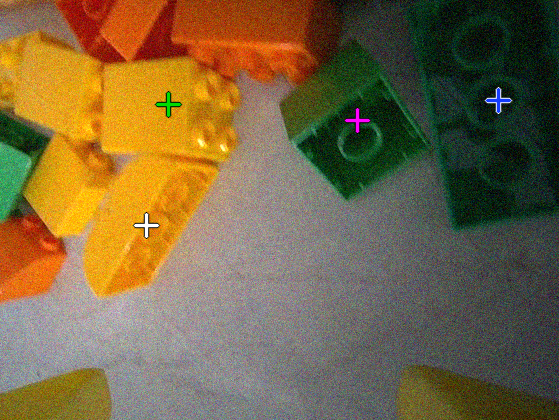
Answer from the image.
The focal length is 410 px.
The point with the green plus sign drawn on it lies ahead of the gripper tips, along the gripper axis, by 76 mm.
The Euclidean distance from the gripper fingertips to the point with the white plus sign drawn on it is 83 mm.
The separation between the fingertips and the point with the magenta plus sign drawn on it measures 81 mm.
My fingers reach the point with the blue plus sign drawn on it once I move 65 mm right, 57 mm up and 43 mm forward.
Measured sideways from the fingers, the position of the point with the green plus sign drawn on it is 28 mm left.
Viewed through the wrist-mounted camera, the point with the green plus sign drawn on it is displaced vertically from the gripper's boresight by 51 mm up.
